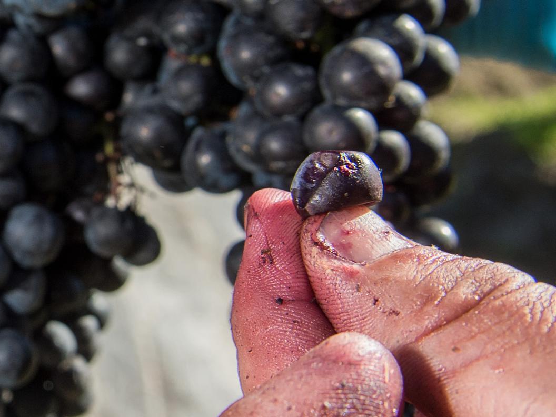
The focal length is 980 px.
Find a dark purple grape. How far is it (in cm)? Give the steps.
Location: (335, 181)
Endpoints: (290, 190), (380, 174)
Apparent size = sqrt((380 - 290)**2 + (190 - 174)**2) = 91 px
Physical size ~ 1.4 cm
Distance = focal length * physical size / apparent size = 980 * 1.4 / 91 = 15.1 cm
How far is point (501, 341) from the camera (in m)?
0.129
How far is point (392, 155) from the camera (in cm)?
18.9
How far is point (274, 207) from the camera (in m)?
0.153
